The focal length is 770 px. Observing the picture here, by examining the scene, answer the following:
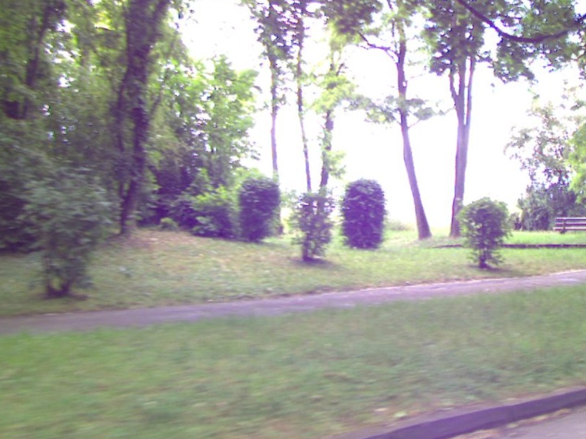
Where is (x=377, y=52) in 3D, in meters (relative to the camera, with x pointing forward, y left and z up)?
(37.42, -4.19, 7.89)

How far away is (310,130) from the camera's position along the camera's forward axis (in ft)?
119

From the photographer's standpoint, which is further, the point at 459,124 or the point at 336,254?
the point at 459,124

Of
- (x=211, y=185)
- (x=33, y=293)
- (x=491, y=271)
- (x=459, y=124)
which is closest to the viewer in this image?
(x=33, y=293)

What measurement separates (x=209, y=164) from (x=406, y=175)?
38.0 ft

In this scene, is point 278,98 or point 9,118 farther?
point 278,98

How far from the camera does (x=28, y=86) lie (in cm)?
1772

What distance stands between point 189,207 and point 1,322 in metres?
10.9

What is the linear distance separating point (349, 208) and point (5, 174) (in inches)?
337

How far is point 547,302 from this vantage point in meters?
8.80

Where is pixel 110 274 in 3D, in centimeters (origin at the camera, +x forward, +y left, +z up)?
(1308, 297, -86)

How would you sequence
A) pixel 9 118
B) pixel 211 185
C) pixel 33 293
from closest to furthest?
pixel 33 293 → pixel 9 118 → pixel 211 185

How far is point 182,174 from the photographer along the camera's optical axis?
77.0 feet

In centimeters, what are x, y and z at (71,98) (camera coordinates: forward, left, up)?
(2015, 559, 299)

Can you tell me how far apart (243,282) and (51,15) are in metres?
8.60

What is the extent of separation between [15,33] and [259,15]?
7.79 metres

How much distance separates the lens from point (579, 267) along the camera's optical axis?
53.0 ft

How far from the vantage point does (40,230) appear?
11.3 metres

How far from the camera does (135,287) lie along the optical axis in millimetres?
12186

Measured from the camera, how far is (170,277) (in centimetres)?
1315

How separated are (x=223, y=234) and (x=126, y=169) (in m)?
3.74

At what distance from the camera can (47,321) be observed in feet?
30.3

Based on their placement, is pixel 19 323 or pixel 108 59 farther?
pixel 108 59
